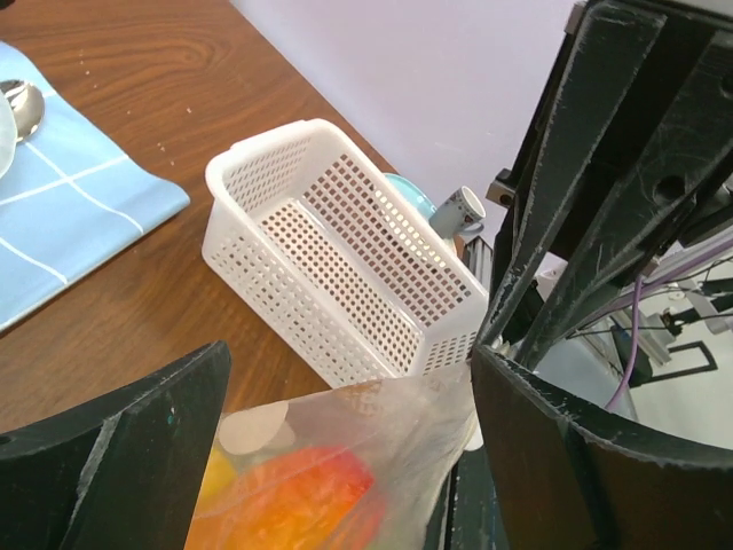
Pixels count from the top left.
(1) Tell me how far into the scene the point at (584,525) sits, measured from the camera. Roughly is fine. Don't use digits.
Solution: Seven centimetres.
(2) From this vantage point, how far off is the point at (495,149)? Roughly is fine. Don't use digits.
Solution: Eighty-nine centimetres.
(3) i need the depth for the point at (67,189)
Roughly is fine. Don't use digits.
Solution: Thirty-seven centimetres.
